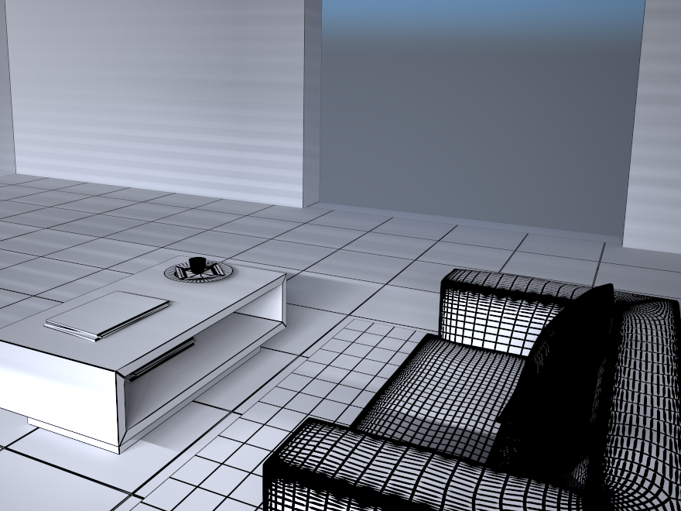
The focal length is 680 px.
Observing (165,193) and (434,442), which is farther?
(165,193)

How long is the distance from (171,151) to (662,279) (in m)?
4.76

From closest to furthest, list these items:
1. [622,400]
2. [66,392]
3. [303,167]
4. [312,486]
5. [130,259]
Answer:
[312,486] < [622,400] < [66,392] < [130,259] < [303,167]

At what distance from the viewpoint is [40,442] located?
2.63 meters

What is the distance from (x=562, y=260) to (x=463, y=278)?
2.48 meters

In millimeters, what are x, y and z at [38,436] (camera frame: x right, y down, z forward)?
(-1156, 686, 2673)

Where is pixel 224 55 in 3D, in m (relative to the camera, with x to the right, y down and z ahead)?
(-1.14, -1.96, 6.51)

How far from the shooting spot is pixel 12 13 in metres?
7.51

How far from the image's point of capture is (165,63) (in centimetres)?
682

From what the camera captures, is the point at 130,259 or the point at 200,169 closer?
the point at 130,259

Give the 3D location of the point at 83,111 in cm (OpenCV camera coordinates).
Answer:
(-287, -159, 742)

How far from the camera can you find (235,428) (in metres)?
2.76

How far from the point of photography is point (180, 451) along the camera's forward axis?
103 inches

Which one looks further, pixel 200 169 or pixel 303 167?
pixel 200 169

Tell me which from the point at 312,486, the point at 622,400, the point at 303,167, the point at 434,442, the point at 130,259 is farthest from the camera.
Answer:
the point at 303,167

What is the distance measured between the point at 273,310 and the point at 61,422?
118cm

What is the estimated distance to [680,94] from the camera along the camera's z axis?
501 centimetres

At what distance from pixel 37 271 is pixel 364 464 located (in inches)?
144

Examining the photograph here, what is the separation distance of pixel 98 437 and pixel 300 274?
90.8 inches

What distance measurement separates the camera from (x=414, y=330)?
12.3 feet

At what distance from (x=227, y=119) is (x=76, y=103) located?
2.00 m

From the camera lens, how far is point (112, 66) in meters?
7.10

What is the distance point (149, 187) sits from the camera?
7292mm
